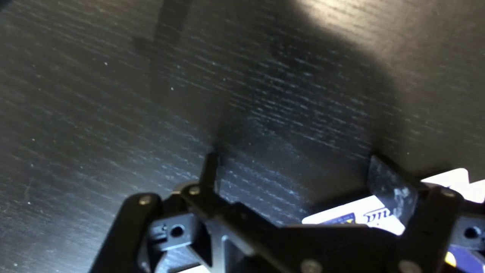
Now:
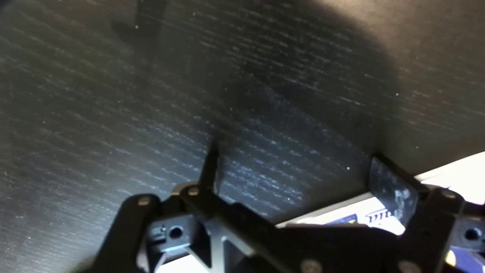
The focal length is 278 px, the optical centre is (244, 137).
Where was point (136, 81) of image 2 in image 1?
[168, 134]
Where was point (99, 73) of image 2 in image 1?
[135, 127]
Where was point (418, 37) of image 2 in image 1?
[428, 104]
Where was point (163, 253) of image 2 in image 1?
on the gripper
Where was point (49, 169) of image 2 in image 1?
[82, 209]
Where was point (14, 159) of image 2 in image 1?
[51, 198]
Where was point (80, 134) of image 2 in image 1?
[113, 179]
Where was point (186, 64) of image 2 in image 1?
[215, 121]
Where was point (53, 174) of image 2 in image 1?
[86, 214]
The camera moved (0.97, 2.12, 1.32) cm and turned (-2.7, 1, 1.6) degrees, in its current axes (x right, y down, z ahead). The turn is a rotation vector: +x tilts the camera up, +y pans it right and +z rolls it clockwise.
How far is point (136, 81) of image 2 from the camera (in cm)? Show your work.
In image 1: (168, 134)
Lens distortion: small
With the camera's turn undone = (168, 134) rotated by (2.7, -1, -1.6) degrees = (162, 123)
Parallax in y = 123 - 81 = 42 px
Pixels from centre = 123 - 137 = -14 px
Depth = (focal length · move down - pixels from centre · move ahead) / parallax = (278 · 2.12 - (-14) · 1.32) / 42 = (589.36 - (-18.48)) / 42 = 607.84 / 42 = 14.5 cm
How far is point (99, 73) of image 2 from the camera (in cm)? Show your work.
In image 1: (135, 127)
Lens distortion: small
With the camera's turn undone = (135, 127) rotated by (2.7, -1, -1.6) degrees = (129, 117)
Parallax in y = 117 - 73 = 44 px
Pixels from centre = 117 - 137 = -20 px
Depth = (focal length · move down - pixels from centre · move ahead) / parallax = (278 · 2.12 - (-20) · 1.32) / 44 = (589.36 - (-26.4)) / 44 = 615.76 / 44 = 14.0 cm
